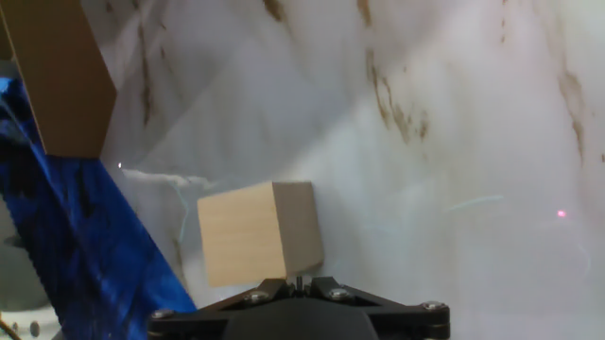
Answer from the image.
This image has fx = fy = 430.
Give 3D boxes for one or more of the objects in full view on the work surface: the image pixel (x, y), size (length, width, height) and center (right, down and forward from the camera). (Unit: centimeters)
1. wooden block: [267, 229], [6.1, 5.7, 6.0], [-2.5, 4.3, 29.6] cm

